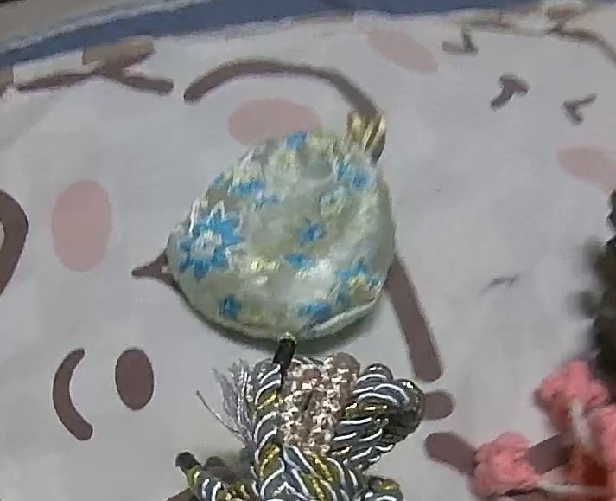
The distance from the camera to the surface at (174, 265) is 9.7 inches.
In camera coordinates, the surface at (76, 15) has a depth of 16.3 inches.
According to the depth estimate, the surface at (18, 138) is 11.5 inches from the camera.
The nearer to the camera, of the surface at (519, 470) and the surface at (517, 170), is the surface at (519, 470).
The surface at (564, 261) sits 10.5 inches from the camera.
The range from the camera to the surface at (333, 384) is 5.7 inches.
